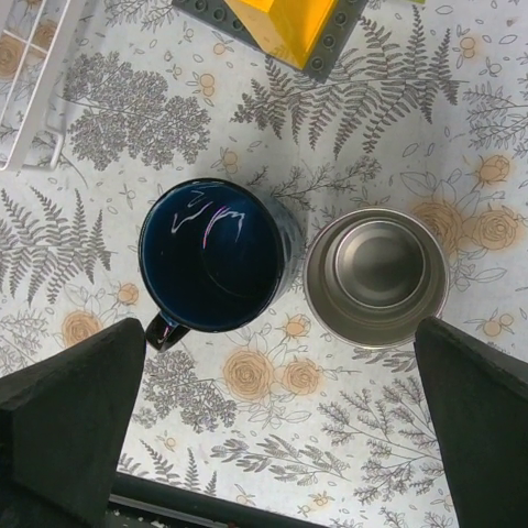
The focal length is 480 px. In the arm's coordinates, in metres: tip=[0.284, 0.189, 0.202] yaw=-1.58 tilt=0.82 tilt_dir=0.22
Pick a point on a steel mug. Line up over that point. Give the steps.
Steel mug: at (375, 276)
Spot straight below the gripper: (347, 272)
Error right in the image: about 0.020 m
Error up in the image: about -0.003 m
Image right, in the arm's axes = (cos(yaw), sin(yaw)) = (cos(-1.58), sin(-1.58)) = (-0.009, -1.000)
Image up, in the arm's axes = (-sin(yaw), cos(yaw)) = (1.000, -0.009)
Move = error right * image right + error up * image up = 0.020 * (-0.009, -1.000) + (-0.003) * (1.000, -0.009) = (-0.003, -0.020) m
Target = tip + move = (0.284, 0.189) + (-0.003, -0.020) = (0.281, 0.169) m
Distance to move = sqrt((-0.003)^2 + (-0.020)^2) = 0.02022 m
Lined up before the move (within 0.02 m)? 0.02022 >= 0.02, so no
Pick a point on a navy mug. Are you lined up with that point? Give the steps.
Navy mug: at (212, 270)
Spot straight below the gripper: (347, 272)
Error right in the image: about -0.099 m
Error up in the image: about 0.001 m
Image right, in the arm's axes = (cos(yaw), sin(yaw)) = (cos(-1.58), sin(-1.58)) = (-0.009, -1.000)
Image up, in the arm's axes = (-sin(yaw), cos(yaw)) = (1.000, -0.009)
Move = error right * image right + error up * image up = -0.099 * (-0.009, -1.000) + 0.001 * (1.000, -0.009) = (0.002, 0.099) m
Target = tip + move = (0.284, 0.189) + (0.002, 0.099) = (0.286, 0.288) m
Distance to move = sqrt(0.002^2 + 0.099^2) = 0.099 m
Lined up (within 0.02 m)? 0.099 >= 0.02, so no
